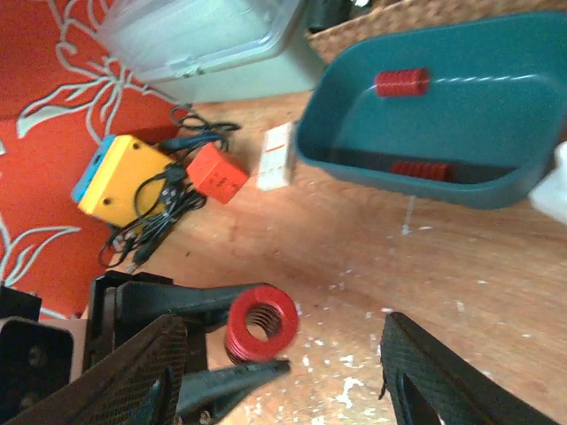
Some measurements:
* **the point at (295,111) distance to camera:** 20.5 in
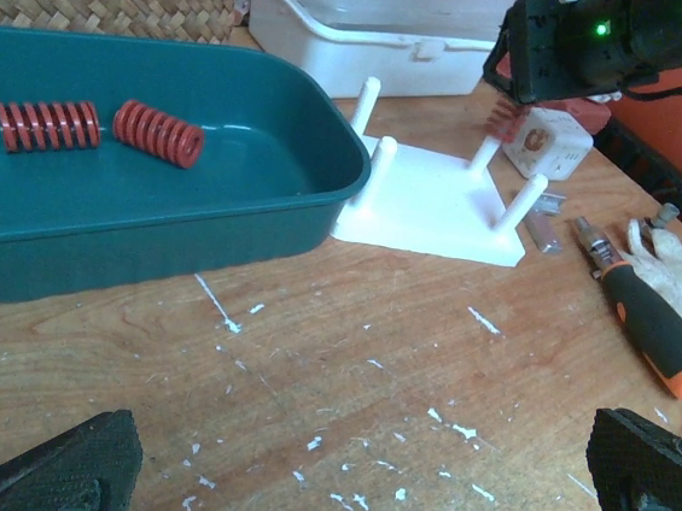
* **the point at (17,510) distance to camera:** 2.6 in
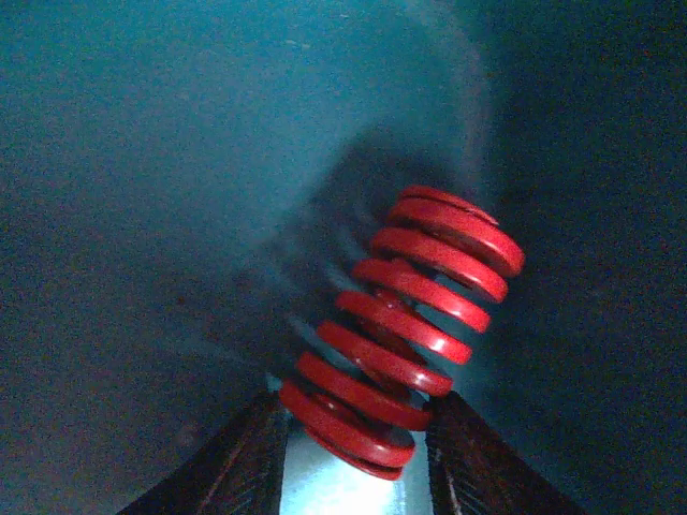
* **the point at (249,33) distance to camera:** 3.5 in
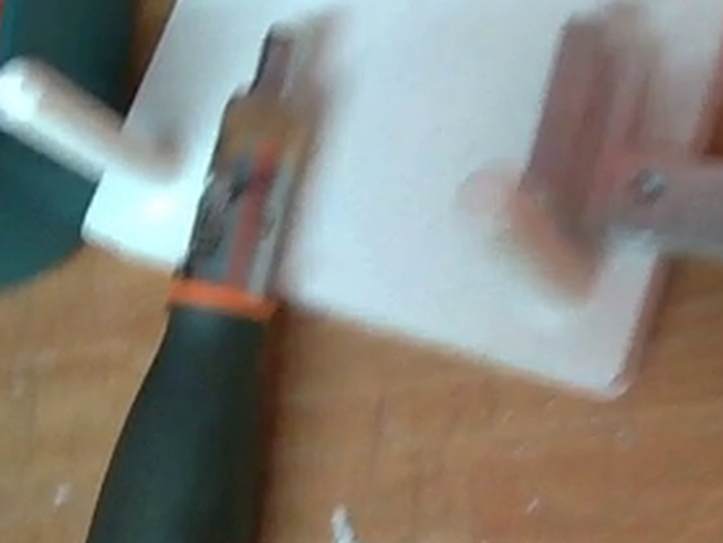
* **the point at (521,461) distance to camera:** 9.4 in
